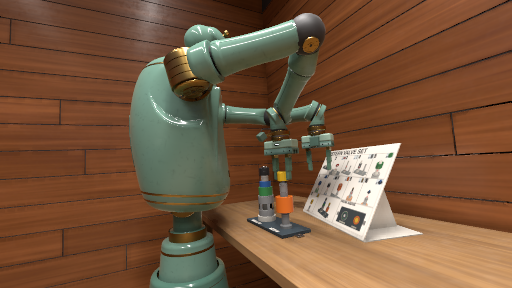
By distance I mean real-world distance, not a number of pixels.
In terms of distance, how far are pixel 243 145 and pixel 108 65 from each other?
99.5 centimetres

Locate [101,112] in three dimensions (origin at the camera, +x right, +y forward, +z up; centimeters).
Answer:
(-90.7, 133.4, 18.5)

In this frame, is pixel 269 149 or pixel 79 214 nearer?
pixel 269 149

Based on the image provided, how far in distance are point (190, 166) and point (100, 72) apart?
3.738ft

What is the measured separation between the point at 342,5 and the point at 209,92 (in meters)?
0.943

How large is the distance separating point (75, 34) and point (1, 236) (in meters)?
1.120

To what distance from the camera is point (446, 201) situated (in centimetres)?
76.9

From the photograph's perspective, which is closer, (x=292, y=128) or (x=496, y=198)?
(x=496, y=198)

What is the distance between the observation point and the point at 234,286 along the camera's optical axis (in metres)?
1.578

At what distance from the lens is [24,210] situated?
1.146 meters

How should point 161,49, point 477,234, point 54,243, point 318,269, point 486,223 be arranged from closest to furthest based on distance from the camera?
point 318,269 < point 477,234 < point 486,223 < point 54,243 < point 161,49

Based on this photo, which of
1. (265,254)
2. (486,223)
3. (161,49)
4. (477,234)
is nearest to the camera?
(265,254)

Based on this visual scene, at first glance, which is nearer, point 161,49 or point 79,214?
point 79,214

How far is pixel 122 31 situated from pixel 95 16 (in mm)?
154

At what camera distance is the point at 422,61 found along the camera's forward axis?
2.720ft

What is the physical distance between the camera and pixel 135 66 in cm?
144.0

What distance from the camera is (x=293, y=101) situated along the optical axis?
698mm

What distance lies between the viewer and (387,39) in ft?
3.103

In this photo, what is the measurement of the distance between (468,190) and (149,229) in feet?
5.002

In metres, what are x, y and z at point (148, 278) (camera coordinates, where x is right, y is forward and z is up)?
(-0.641, 1.355, -0.803)

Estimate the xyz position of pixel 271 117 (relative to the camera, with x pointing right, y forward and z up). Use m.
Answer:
(0.052, 0.762, 0.089)

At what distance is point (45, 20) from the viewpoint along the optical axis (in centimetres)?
126.1

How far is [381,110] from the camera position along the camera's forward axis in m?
0.974
